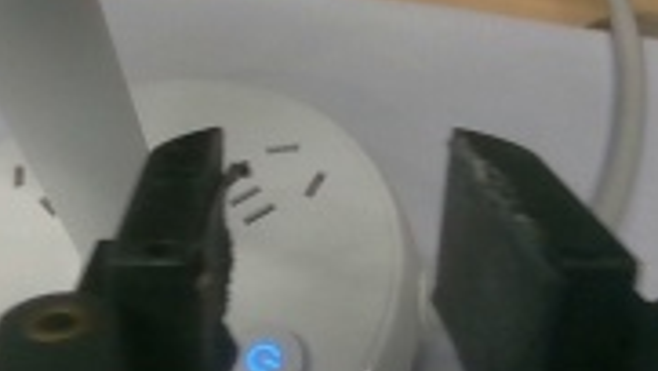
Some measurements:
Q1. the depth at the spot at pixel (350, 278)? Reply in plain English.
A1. Roughly 162 millimetres.

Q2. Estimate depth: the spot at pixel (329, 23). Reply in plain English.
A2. It's 263 millimetres away.

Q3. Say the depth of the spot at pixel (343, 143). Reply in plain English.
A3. About 188 millimetres from the camera.

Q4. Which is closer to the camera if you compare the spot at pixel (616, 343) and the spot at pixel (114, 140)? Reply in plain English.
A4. The spot at pixel (616, 343) is nearer.

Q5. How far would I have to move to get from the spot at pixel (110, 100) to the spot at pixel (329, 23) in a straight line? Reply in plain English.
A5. Approximately 144 millimetres.

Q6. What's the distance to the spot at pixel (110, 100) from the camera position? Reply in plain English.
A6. Its depth is about 130 millimetres.

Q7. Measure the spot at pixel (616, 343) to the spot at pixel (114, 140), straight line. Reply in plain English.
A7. Somewhere around 89 millimetres.

